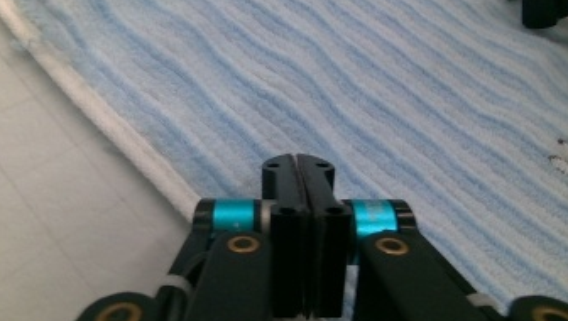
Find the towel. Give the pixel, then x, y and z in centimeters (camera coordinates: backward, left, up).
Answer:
(372, 75), at (-16.4, -3.8, 3.7)

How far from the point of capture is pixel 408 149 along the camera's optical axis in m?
0.143

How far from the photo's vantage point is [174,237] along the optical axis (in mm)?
102

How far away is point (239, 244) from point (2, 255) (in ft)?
0.211

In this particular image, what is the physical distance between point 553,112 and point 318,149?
0.416 feet

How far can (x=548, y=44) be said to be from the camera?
0.216 m

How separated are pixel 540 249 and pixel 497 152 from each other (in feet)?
0.134

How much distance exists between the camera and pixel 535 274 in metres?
0.115

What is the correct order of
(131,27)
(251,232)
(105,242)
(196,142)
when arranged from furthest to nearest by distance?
(131,27)
(196,142)
(105,242)
(251,232)

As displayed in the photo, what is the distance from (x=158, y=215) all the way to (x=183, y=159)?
0.021 meters

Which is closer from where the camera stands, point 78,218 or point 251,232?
point 251,232

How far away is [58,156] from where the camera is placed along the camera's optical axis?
10.5cm

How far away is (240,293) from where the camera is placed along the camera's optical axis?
57 mm

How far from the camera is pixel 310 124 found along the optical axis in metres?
0.139

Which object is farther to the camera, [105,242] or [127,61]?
[127,61]

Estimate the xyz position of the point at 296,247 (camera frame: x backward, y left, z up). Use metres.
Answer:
(-0.076, -0.003, -0.018)

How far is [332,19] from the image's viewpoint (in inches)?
7.12

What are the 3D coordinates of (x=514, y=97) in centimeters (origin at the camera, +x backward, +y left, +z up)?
(-18.2, -10.9, 3.0)
